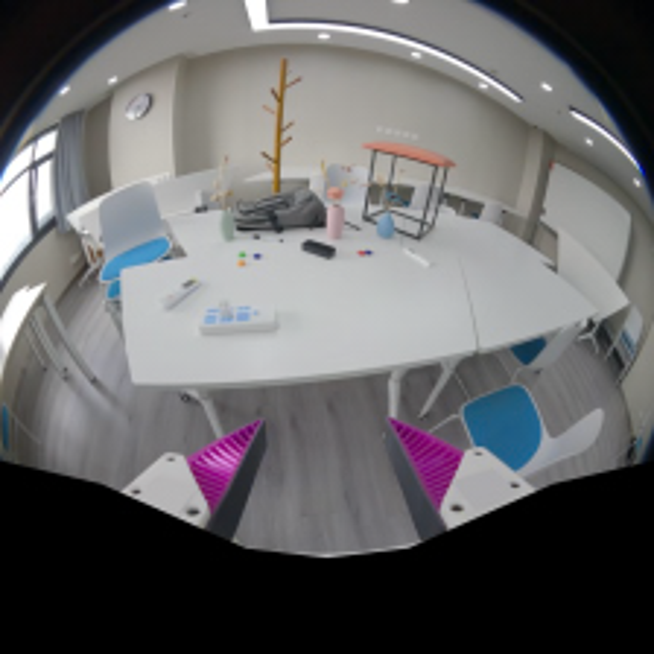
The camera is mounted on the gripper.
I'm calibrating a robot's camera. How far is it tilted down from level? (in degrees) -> 44°
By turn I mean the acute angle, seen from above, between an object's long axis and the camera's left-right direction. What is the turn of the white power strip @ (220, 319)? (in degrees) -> 7°
